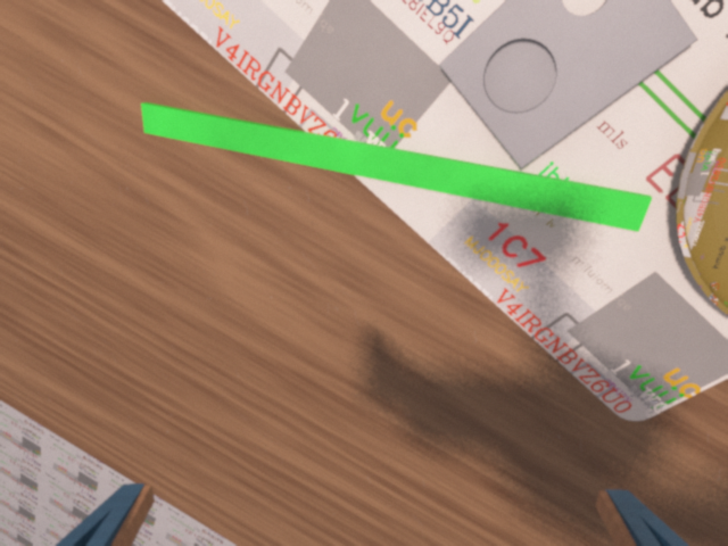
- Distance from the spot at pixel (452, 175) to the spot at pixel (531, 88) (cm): 5
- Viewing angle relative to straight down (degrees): 32
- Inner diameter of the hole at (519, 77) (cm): 3
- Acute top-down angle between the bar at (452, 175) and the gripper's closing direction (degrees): 6
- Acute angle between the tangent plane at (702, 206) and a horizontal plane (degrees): 22
